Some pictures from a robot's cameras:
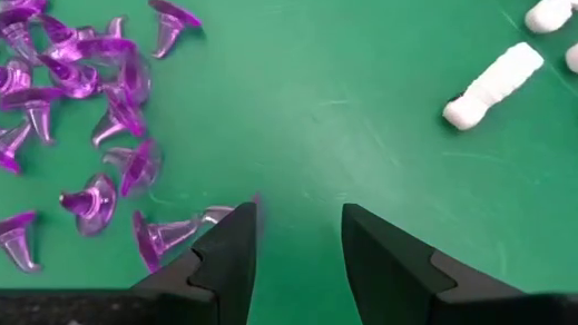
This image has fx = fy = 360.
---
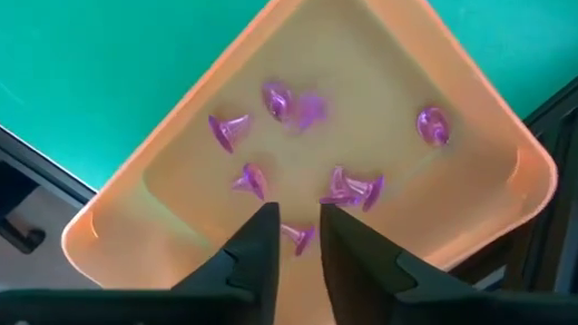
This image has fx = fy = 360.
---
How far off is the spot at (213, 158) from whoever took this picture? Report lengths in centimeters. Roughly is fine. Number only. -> 21
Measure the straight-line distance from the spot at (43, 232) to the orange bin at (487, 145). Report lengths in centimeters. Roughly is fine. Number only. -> 145
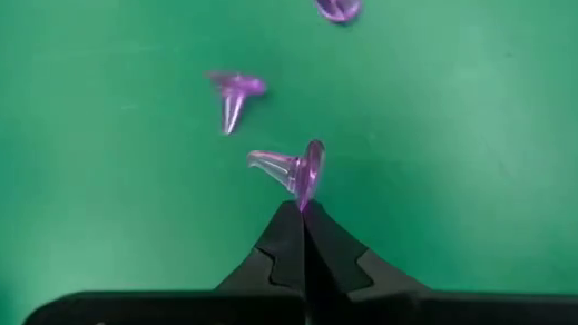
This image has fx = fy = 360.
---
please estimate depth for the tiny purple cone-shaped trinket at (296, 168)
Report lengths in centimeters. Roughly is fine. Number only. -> 13
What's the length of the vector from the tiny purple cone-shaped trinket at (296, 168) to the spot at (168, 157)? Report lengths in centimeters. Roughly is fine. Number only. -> 5
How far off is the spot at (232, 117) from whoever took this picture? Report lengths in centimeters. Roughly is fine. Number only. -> 13
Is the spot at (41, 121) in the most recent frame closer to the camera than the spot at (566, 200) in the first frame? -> no
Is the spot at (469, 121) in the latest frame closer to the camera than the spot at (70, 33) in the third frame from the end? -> yes
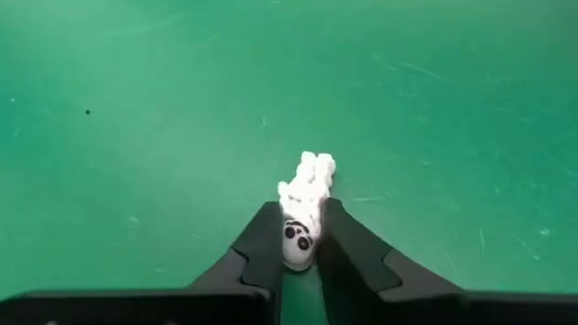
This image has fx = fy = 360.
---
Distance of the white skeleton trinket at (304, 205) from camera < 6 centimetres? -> no
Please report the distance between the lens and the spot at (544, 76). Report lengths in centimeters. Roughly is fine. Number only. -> 14
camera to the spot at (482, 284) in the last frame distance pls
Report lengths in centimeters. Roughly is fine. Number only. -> 11
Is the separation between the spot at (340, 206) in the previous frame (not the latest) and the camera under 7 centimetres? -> no
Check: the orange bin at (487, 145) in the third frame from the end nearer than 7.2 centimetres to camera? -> no
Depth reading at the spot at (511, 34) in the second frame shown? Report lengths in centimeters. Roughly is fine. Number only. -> 17
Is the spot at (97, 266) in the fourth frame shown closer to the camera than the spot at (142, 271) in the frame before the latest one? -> yes
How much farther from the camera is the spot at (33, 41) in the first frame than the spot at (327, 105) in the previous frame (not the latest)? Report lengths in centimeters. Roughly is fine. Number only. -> 2
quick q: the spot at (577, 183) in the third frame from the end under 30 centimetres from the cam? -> yes
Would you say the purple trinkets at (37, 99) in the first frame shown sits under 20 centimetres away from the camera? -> yes
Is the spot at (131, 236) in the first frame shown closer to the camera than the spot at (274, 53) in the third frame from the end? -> yes
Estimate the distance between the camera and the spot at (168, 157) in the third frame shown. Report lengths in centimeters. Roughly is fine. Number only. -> 14
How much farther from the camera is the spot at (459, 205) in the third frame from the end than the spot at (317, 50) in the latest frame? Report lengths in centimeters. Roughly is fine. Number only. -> 4
